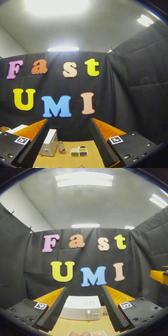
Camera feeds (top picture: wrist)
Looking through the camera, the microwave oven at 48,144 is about 37.1 cm away.
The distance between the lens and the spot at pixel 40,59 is 92.5 cm.
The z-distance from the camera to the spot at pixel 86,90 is 93.3 cm.
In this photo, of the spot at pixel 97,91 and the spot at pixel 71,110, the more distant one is the spot at pixel 97,91.
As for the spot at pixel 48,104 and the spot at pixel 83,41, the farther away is the spot at pixel 83,41.
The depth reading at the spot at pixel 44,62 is 92.1 cm.
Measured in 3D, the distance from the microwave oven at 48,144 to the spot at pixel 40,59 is 107.4 cm.
